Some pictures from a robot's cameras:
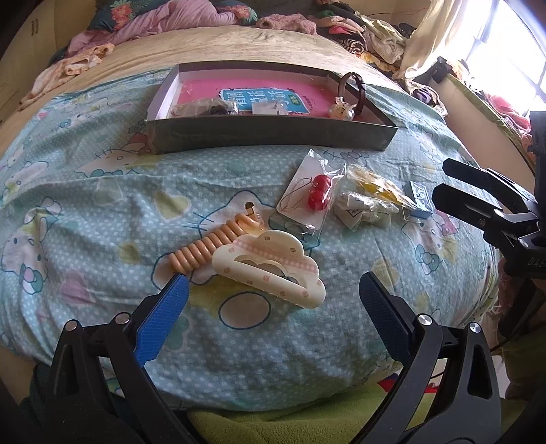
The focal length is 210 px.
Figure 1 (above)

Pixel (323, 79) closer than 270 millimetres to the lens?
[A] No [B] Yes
A
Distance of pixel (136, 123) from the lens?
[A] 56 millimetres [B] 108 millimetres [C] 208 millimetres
C
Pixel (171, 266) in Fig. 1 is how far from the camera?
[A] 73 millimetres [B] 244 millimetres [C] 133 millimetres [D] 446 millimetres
C
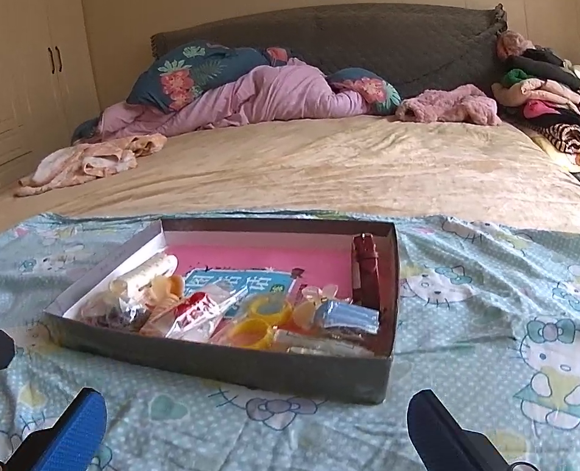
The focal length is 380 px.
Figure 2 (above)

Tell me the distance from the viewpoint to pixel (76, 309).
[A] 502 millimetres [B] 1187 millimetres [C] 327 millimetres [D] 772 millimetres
C
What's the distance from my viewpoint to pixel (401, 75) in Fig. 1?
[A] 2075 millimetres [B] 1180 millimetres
B
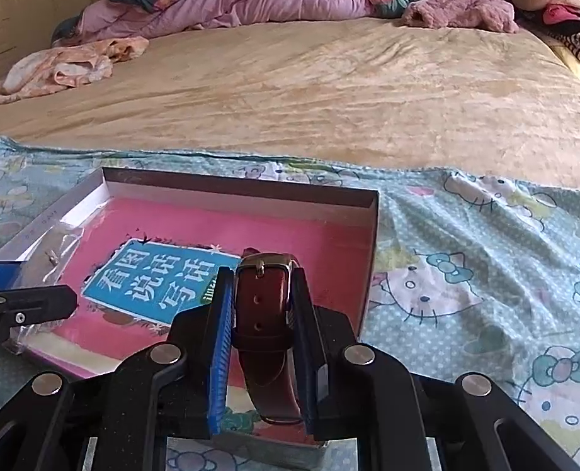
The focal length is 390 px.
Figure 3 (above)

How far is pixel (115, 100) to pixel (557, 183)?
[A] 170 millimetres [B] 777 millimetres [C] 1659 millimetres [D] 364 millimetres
B
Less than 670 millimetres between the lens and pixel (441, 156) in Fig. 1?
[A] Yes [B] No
A
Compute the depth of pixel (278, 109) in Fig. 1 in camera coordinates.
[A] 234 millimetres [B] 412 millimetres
A
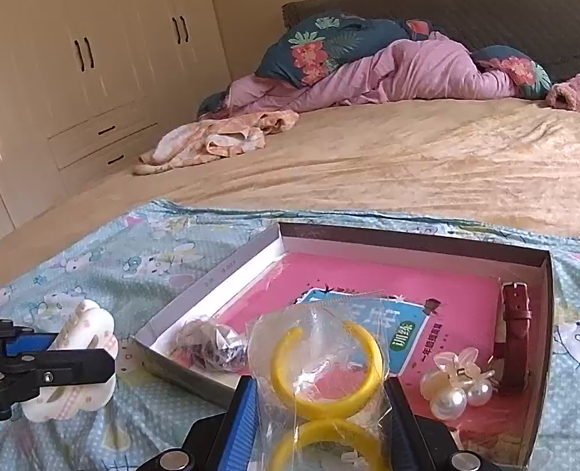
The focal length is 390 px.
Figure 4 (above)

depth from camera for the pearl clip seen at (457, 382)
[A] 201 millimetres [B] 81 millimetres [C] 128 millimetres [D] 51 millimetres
A
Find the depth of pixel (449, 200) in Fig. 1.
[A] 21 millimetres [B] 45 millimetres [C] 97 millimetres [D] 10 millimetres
C
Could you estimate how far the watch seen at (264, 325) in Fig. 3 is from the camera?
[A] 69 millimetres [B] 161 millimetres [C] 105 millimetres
C
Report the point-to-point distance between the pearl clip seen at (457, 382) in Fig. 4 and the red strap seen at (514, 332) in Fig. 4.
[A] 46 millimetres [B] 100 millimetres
A
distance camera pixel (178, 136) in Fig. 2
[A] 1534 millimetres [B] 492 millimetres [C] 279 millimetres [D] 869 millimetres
A
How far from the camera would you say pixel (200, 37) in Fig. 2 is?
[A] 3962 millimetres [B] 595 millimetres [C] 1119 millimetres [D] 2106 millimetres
D
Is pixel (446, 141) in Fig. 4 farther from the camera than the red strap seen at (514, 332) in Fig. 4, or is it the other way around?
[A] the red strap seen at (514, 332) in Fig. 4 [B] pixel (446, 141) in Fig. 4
B
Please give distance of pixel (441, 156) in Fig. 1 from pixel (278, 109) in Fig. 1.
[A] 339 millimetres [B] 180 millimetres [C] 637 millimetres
A
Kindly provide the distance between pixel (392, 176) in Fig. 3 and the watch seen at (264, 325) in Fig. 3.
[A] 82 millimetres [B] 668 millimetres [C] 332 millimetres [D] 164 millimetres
C
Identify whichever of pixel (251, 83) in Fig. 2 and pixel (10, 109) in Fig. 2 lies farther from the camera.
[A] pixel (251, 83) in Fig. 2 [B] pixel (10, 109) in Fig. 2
B
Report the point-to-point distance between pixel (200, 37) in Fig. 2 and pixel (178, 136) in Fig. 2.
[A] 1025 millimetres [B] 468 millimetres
A
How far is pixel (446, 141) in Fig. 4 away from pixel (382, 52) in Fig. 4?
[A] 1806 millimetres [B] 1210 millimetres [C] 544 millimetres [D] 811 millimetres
D
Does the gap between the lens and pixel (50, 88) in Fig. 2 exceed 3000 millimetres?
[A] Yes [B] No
B
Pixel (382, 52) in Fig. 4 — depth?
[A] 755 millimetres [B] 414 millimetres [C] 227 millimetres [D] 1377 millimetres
D
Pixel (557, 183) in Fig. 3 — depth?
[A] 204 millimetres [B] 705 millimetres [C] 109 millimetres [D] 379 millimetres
D
